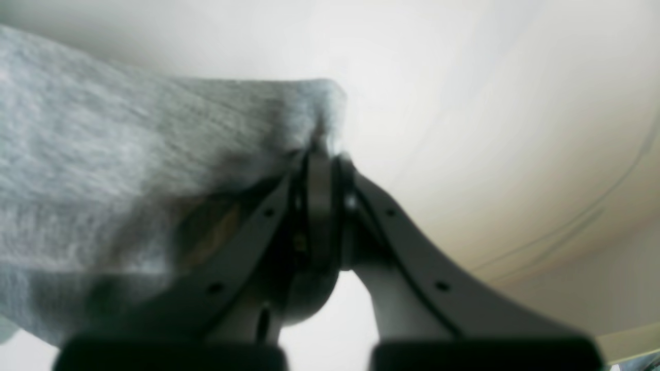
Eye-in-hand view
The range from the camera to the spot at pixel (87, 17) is 39.6 centimeters.
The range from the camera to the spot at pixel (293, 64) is 47.5 centimeters.
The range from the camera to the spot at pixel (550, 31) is 49.6 centimeters.
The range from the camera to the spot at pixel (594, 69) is 55.5 centimeters.
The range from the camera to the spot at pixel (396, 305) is 7.0 centimeters.
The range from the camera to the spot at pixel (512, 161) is 69.0 centimeters.
